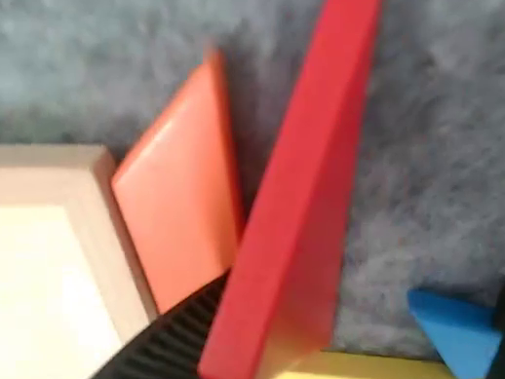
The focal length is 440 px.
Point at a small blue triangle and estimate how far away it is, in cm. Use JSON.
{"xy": [459, 330], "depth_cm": 11.0}
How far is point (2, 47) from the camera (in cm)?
8.4
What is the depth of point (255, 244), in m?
0.072
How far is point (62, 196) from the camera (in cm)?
9.2
